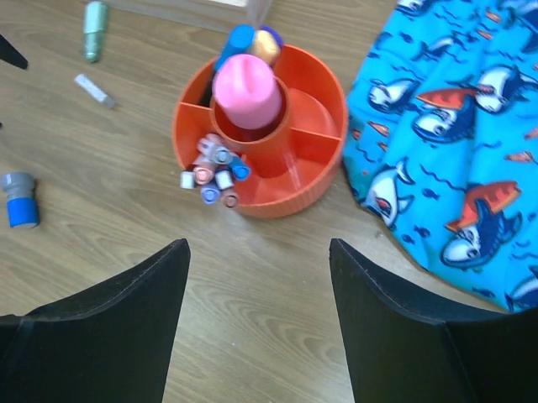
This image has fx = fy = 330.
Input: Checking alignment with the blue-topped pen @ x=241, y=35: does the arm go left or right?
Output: Confirmed: left.
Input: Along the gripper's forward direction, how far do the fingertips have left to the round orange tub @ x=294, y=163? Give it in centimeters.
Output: 16.2 centimeters along the approach axis.
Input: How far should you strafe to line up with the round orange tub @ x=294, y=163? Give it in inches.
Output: Best guess: 1.2 inches to the right.
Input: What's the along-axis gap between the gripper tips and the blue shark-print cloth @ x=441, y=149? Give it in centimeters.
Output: About 15.6 centimeters.
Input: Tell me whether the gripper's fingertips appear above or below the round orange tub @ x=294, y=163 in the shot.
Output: The gripper's fingertips appear below the round orange tub @ x=294, y=163 in the shot.
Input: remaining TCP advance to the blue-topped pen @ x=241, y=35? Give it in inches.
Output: 6.3 inches along the approach axis.
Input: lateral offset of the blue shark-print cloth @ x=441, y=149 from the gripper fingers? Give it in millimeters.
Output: That's 168 millimeters to the right.
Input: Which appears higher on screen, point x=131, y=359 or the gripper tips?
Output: In the camera image, the gripper tips appear higher than point x=131, y=359.
